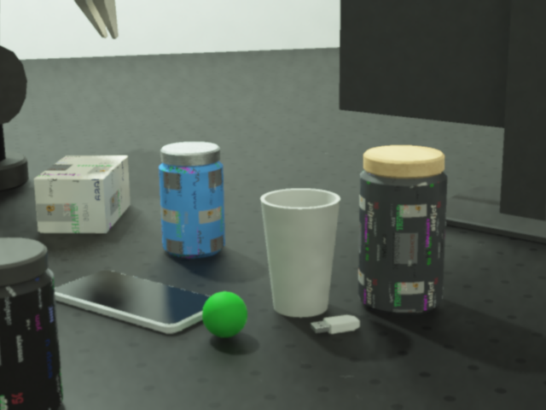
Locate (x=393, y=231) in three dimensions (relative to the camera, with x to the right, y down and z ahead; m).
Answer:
(0.101, 0.022, 0.747)

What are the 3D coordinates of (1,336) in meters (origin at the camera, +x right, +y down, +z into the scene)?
(-0.171, 0.083, 0.563)

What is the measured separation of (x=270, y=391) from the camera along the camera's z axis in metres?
0.64

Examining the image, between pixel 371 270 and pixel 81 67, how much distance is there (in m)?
2.09

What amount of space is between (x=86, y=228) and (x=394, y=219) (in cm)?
41.6

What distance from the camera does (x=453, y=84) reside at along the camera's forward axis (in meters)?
1.08

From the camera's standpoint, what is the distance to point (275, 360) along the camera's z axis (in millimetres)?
687

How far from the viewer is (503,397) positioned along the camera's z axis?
62.5 centimetres

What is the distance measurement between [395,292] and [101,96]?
4.785 ft

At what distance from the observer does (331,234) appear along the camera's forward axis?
0.76 meters

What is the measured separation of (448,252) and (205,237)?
25.5 centimetres

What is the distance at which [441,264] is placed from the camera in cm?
77.2

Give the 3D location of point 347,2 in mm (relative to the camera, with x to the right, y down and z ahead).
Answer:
(96, -260, 1152)

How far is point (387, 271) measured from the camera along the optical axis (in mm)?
758

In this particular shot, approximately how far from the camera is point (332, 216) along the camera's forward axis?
0.75m

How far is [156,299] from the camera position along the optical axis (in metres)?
0.79
